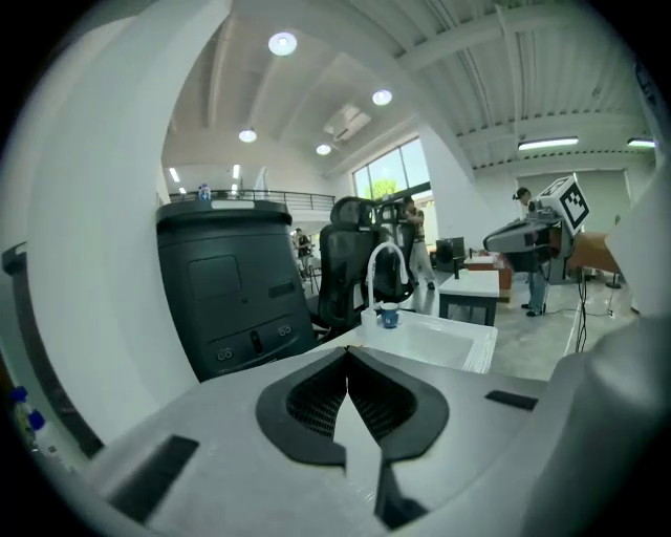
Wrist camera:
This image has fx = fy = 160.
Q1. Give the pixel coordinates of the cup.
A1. <389, 314>

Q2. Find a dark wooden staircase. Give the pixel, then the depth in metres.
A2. not visible

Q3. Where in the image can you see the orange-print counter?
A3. not in the image

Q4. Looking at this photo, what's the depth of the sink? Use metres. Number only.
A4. 0.49

